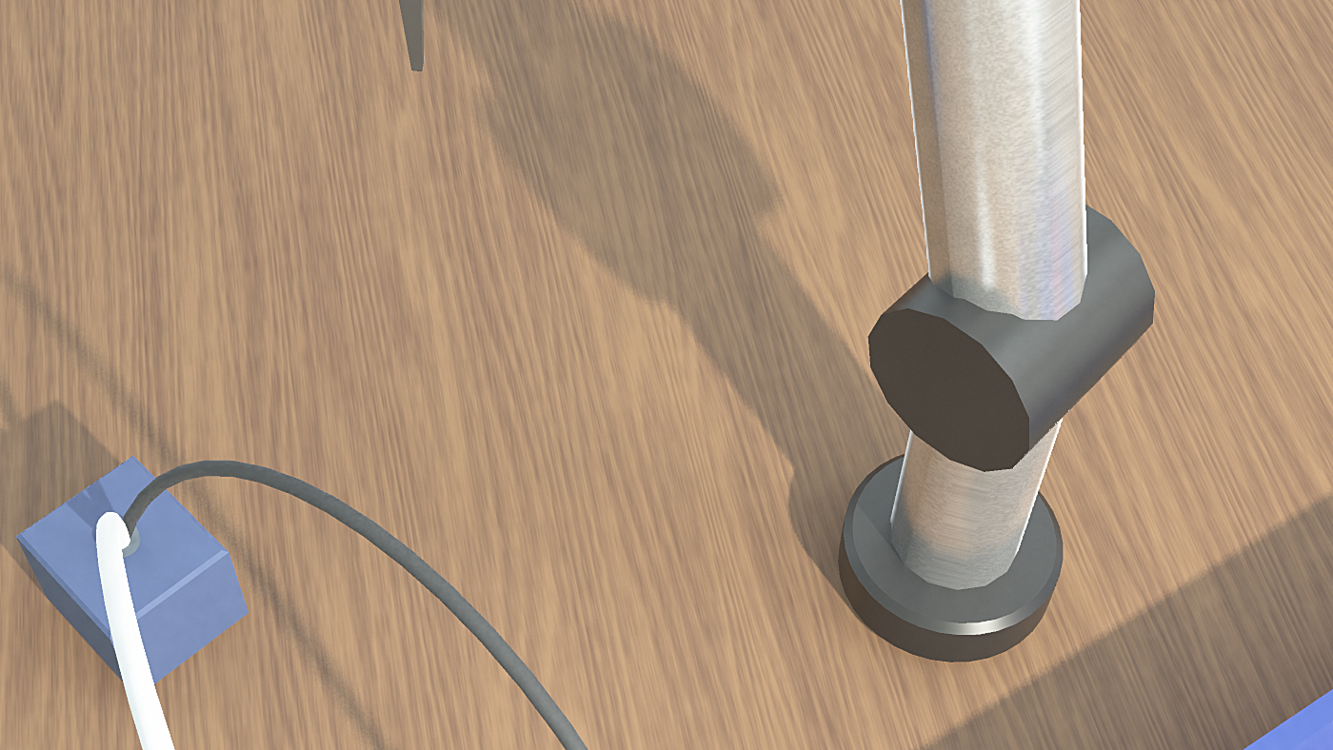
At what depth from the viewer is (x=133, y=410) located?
957 millimetres

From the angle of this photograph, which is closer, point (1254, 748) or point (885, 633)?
point (1254, 748)

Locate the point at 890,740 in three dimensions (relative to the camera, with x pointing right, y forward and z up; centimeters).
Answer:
(10.5, 85.2, -17.2)

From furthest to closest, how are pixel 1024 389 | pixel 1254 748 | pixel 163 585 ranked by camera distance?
pixel 163 585 > pixel 1254 748 > pixel 1024 389

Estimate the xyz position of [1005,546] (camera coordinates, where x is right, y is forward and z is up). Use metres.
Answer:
(0.158, 0.842, -0.080)

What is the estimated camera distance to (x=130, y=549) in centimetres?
83.2

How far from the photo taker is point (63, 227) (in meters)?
1.033

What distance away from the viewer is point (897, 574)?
0.866m

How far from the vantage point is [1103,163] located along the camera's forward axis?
3.545 ft

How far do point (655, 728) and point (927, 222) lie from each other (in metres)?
0.291

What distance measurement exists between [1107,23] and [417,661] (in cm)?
61.0

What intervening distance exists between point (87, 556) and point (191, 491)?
0.327ft

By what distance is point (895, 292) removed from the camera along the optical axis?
3.336 ft

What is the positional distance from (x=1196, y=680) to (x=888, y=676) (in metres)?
0.149

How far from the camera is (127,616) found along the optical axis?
60.6cm

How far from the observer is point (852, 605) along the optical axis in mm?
889

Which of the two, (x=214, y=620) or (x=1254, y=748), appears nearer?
(x=1254, y=748)

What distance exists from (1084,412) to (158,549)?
0.481 meters

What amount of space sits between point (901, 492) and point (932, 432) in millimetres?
95

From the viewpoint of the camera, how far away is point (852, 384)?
97.8 cm

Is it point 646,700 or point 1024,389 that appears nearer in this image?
point 1024,389

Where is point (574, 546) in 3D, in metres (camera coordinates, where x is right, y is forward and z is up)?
(-0.046, 0.912, -0.087)

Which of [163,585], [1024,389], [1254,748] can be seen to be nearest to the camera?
[1024,389]
